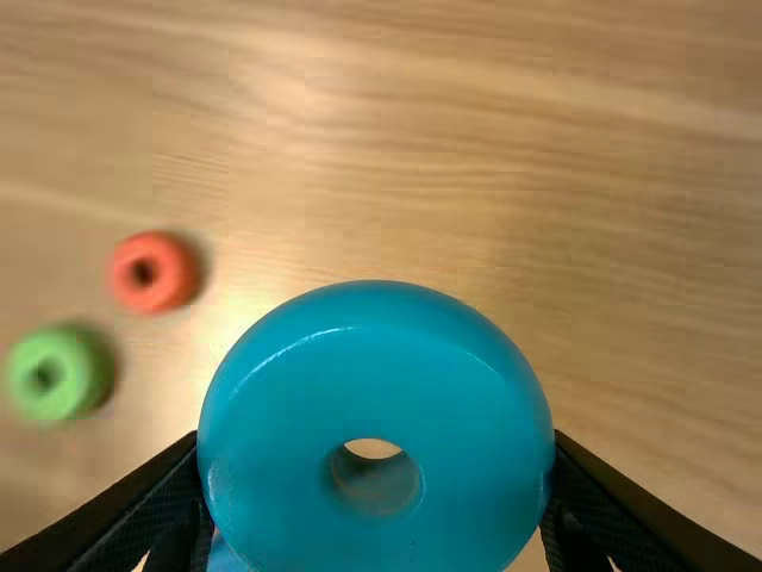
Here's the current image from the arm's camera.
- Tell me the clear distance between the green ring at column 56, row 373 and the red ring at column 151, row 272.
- 0.03 m
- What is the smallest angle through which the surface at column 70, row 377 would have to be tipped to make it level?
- 1 deg
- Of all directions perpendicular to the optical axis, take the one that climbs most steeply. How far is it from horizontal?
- 6 deg
